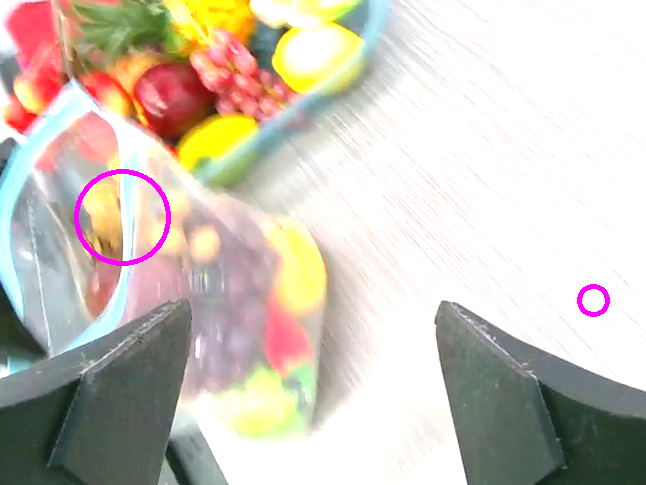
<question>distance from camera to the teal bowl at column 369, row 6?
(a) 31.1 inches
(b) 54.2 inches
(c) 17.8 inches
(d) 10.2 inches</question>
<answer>c</answer>
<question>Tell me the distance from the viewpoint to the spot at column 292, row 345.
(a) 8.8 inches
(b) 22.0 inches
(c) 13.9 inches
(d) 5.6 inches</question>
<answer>c</answer>
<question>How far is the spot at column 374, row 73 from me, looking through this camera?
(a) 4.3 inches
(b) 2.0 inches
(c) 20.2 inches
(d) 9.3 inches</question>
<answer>c</answer>
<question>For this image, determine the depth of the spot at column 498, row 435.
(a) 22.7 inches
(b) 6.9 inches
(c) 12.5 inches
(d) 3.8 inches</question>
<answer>d</answer>
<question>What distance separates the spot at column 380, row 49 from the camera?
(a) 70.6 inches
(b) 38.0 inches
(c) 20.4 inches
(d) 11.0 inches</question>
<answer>c</answer>
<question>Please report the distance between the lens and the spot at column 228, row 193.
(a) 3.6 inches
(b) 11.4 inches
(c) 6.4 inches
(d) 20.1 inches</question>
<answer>d</answer>
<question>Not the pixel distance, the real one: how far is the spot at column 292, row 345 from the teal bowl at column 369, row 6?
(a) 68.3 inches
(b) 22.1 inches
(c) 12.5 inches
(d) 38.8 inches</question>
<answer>c</answer>
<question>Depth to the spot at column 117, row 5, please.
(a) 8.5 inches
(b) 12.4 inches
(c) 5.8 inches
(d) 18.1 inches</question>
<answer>d</answer>
